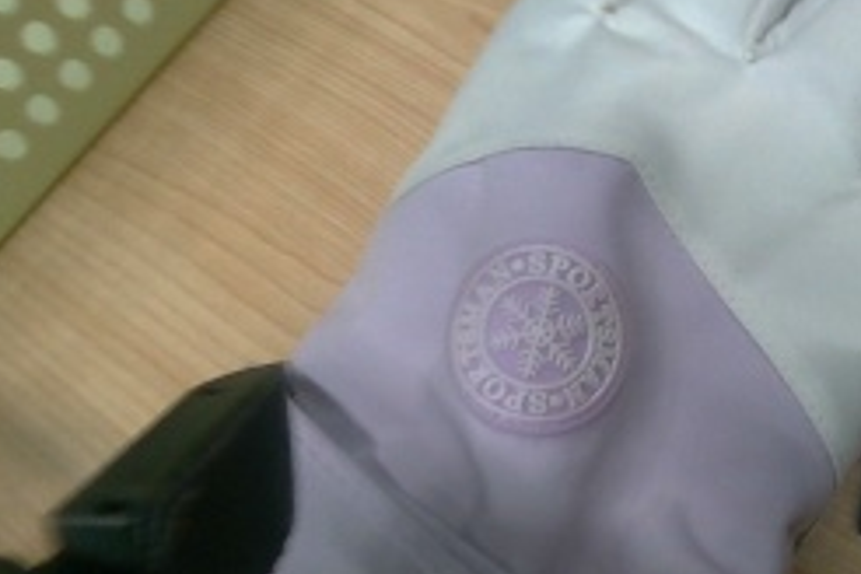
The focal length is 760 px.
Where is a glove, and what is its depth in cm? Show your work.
Pixel: (708, 222)
Opposite edges: (380, 227), (822, 502)
Apparent size = √((822 − 380)² + (502 − 227)²) = 521 px
Actual size ≈ 8.8 cm
Distance from the camera = focal length × actual size / apparent size = 760 × 8.8 / 521 = 12.8 cm
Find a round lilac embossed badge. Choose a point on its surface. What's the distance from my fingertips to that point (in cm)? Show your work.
Where the fingertips would meet: at (563, 421), depth ≈ 11.2 cm
Round lilac embossed badge: at (537, 316), depth ≈ 11.8 cm
Forward = object depth − fingertip depth = 11.8 − 11.2 = 0.6 cm
Right of the fingertips ≈ -0.3 cm
Down from the fingertips ≈ -1.6 cm
Distance = √(forward² + right² + down²) = √(0.6² + (-0.3)² + (-1.6)²) = 1.7 cm
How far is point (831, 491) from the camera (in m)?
0.11
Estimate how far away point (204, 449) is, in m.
0.07
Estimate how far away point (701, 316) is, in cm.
12.1
